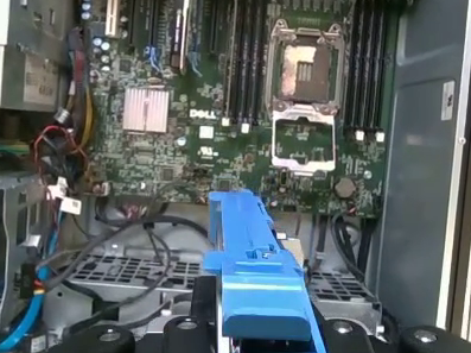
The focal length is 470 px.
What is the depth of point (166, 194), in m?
0.49
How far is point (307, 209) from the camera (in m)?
0.50
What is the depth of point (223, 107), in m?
0.48
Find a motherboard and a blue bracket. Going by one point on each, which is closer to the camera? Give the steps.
Motherboard: at (240, 38), depth ≈ 48.0 cm
Blue bracket: at (266, 306), depth ≈ 10.3 cm
Comparison: 10.3 < 48.0
Answer: blue bracket
